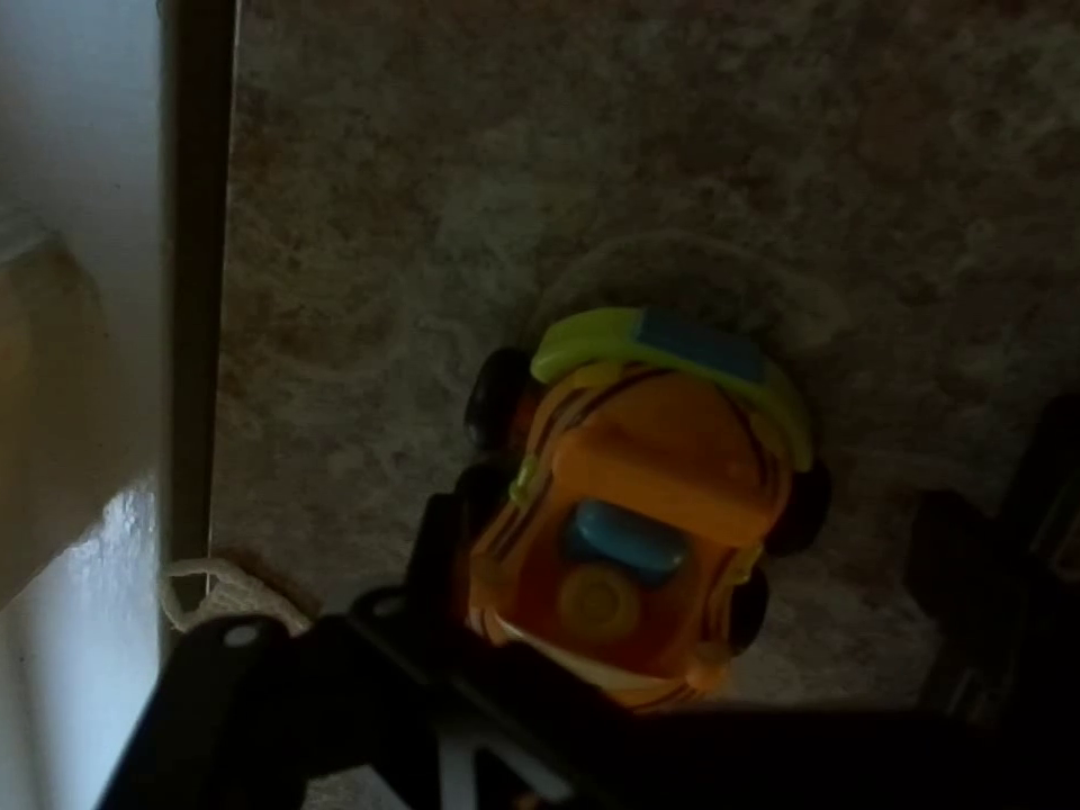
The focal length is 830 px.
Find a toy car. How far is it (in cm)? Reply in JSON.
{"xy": [651, 482], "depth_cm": 17.6}
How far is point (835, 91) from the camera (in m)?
0.183
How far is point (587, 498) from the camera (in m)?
0.195
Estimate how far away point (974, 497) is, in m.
0.228
